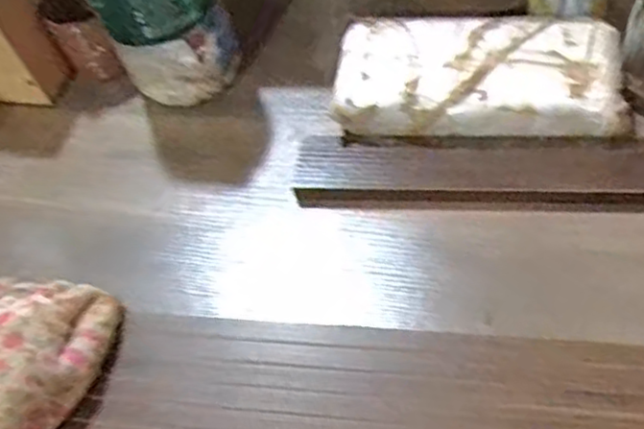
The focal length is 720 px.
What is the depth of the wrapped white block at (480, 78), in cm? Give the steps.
Endpoints: (333, 78), (623, 78)
Physical size ≈ 24.4 cm
Size in pixels = 623 - 333 = 290 px
Distance = focal length × physical size / size in pixels = 720 × 24.4 / 290 = 60.6 cm
